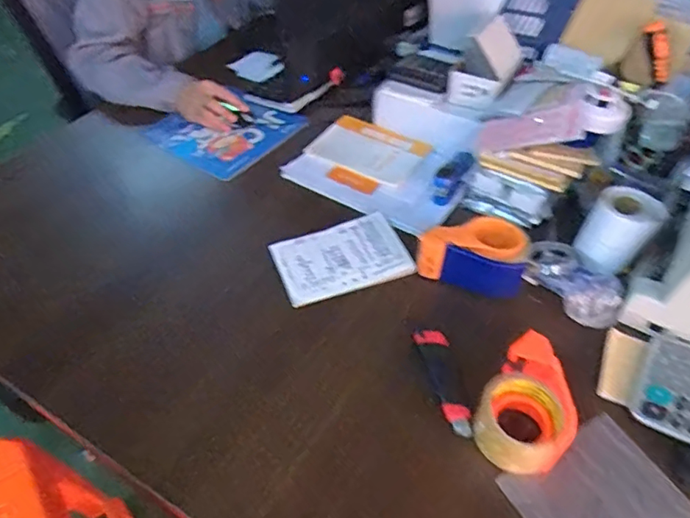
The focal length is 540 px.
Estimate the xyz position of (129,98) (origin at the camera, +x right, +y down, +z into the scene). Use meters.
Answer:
(-0.466, -0.345, 1.167)

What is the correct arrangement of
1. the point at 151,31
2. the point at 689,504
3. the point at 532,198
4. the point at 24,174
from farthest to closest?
1. the point at 151,31
2. the point at 24,174
3. the point at 532,198
4. the point at 689,504

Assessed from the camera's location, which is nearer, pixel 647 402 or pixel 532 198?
pixel 647 402

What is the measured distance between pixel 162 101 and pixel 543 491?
3.418 feet

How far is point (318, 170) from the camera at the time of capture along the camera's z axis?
1012 millimetres

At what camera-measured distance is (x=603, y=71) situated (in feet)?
2.987

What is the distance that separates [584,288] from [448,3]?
647 millimetres

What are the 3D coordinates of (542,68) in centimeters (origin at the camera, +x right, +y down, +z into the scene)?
(35.1, -34.0, 96.3)

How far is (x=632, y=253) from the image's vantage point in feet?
2.618

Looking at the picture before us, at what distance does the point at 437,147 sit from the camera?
1.004 m

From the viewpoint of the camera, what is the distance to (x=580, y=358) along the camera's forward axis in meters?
0.736

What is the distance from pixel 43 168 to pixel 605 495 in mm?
1099

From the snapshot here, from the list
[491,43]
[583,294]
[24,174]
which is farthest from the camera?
[24,174]

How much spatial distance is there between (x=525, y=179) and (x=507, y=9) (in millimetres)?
383

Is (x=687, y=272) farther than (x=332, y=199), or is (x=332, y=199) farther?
(x=332, y=199)

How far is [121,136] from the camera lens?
1.097 metres

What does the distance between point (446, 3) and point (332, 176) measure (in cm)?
42.2

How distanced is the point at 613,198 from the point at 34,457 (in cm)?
100.9

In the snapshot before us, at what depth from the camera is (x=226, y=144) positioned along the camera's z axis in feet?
3.592

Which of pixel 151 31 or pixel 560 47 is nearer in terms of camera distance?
pixel 560 47

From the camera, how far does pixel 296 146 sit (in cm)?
108.8

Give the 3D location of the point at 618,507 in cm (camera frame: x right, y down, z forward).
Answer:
(29.6, 26.9, 58.6)

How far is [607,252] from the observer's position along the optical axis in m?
0.801
